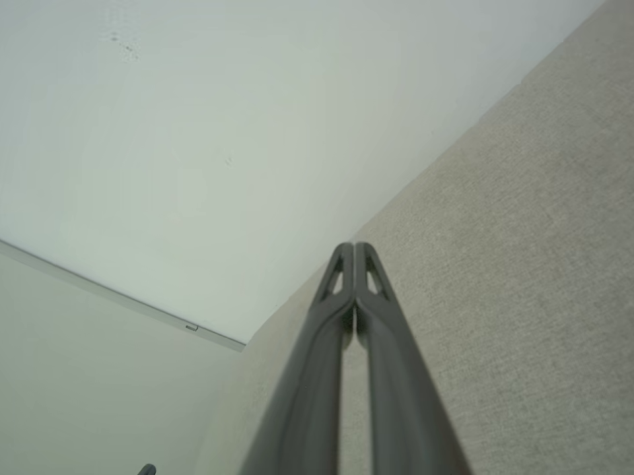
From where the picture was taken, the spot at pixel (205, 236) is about 34 inches away.
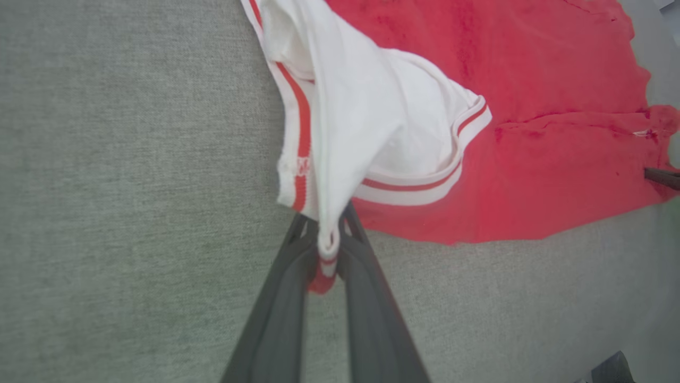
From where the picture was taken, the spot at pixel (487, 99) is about 8 inches away.
